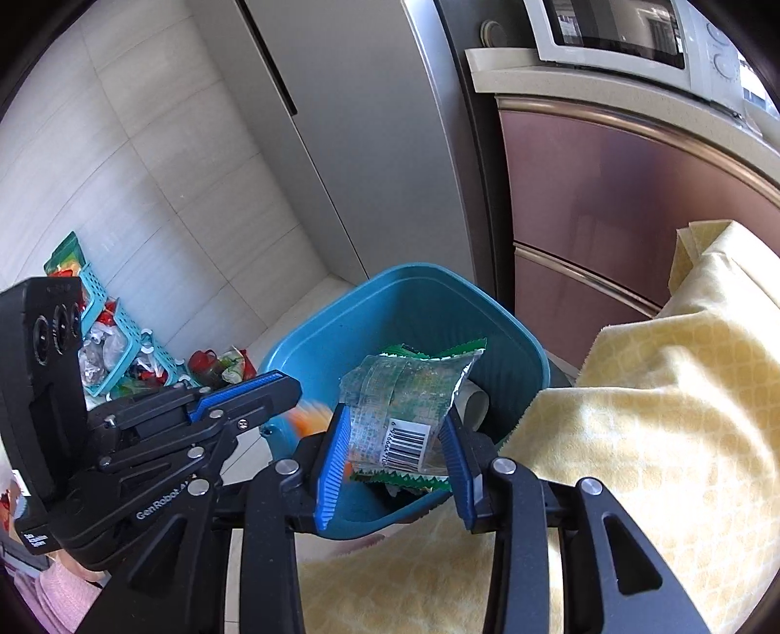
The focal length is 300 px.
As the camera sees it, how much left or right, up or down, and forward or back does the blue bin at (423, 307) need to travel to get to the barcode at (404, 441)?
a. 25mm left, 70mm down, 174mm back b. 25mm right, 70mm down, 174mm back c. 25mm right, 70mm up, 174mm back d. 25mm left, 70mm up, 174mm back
a
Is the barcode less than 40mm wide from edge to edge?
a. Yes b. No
a
